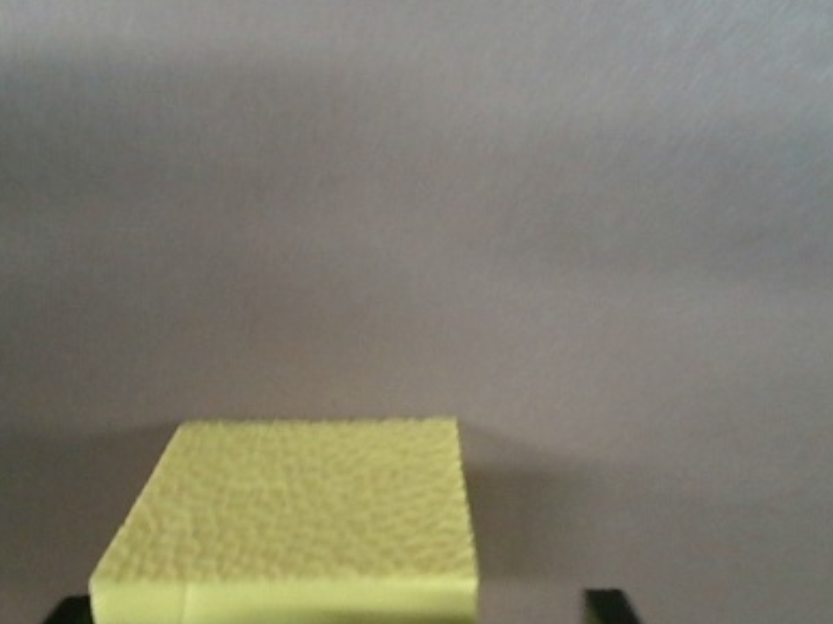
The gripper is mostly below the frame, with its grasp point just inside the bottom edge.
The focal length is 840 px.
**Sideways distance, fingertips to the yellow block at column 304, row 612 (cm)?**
0.4 cm left

